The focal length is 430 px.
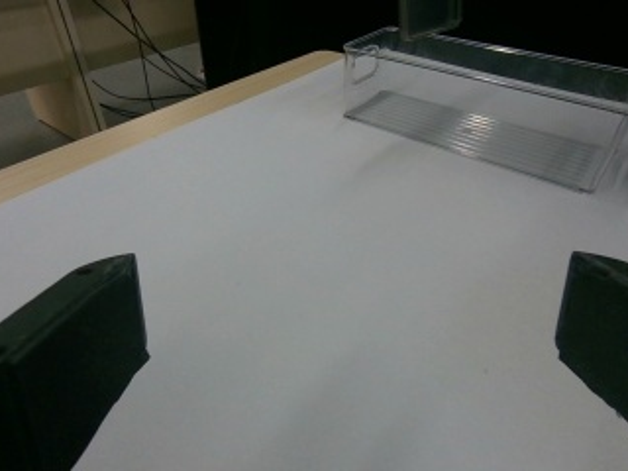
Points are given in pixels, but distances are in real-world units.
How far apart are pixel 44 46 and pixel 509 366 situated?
170.6 centimetres

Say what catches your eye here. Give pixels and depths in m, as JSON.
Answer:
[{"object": "tray", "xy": [499, 108], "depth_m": 0.378}]

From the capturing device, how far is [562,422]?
0.204 m

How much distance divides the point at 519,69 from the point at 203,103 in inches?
13.99

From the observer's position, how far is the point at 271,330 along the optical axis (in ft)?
0.799

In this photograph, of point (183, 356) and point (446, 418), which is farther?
point (183, 356)

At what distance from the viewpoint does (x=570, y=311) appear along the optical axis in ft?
0.296

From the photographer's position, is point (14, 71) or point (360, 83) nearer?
point (360, 83)

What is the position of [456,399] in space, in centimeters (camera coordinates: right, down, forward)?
(7.1, 8.2, 21.3)

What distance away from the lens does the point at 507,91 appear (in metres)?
0.360

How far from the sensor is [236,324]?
247 mm

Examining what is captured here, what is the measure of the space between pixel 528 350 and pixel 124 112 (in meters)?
2.039

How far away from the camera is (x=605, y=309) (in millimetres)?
82

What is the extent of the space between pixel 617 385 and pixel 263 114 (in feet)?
1.433

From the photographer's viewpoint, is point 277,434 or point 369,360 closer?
point 277,434

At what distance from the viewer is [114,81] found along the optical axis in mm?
2029

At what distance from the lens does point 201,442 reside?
19.3 centimetres

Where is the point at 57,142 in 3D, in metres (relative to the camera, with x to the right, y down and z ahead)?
(-1.102, -0.401, 1.826)
